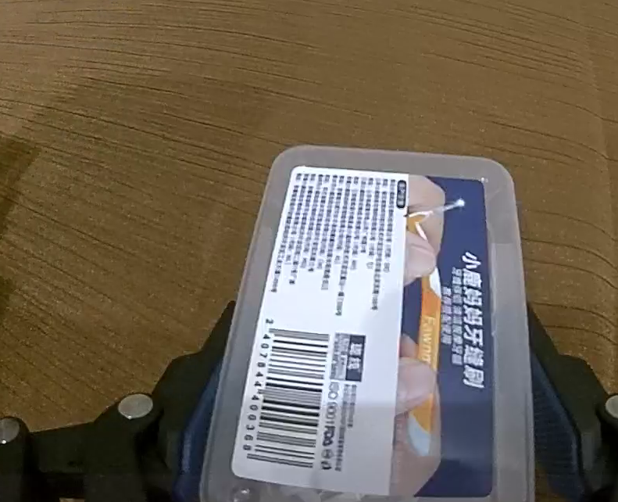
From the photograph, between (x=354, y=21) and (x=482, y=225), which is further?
(x=354, y=21)

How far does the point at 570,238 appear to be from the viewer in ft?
0.420

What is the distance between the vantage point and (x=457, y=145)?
0.492ft

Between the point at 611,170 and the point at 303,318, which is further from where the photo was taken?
the point at 611,170

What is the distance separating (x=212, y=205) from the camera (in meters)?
0.149

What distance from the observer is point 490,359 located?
8.5 centimetres

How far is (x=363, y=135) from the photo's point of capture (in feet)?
0.513

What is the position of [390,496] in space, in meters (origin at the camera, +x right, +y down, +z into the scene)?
(0.012, 0.043, 0.077)

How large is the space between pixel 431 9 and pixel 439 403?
17.4cm

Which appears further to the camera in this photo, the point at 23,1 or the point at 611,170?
the point at 23,1

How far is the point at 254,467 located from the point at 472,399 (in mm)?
41

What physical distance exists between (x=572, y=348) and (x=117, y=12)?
0.830 feet

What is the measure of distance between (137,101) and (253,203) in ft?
0.242

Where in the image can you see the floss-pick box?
[373, 347]

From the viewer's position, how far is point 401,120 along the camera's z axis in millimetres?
157

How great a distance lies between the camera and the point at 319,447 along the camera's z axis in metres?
0.082

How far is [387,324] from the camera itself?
0.090 meters

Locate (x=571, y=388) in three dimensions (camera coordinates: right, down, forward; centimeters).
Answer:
(4.7, 2.7, 7.8)
